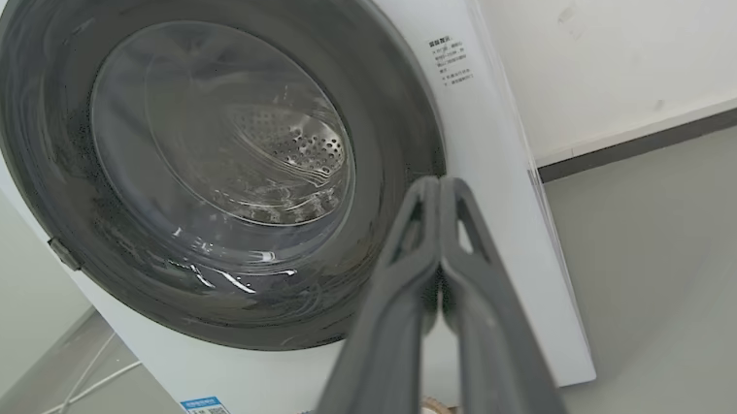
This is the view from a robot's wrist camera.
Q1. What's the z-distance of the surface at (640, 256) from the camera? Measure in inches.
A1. 31.4

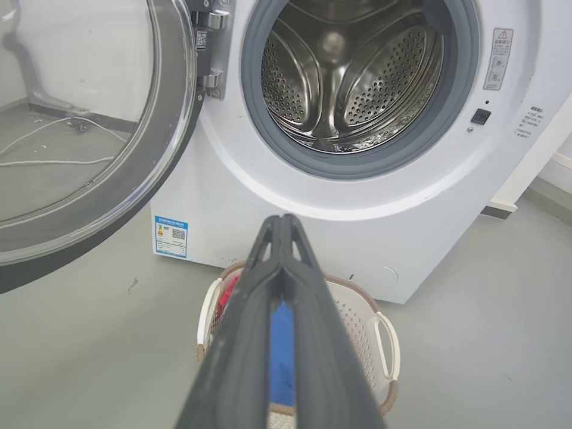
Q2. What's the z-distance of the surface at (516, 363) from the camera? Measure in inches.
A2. 27.0

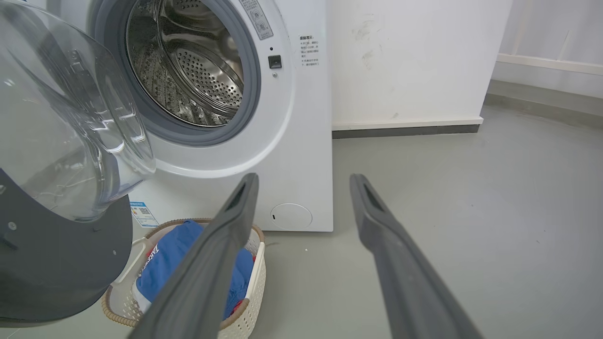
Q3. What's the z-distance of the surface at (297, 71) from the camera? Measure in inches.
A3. 16.0

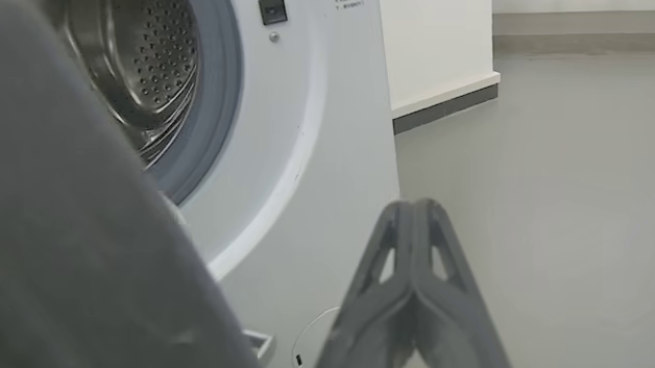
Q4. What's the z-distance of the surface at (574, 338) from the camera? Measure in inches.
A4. 25.8

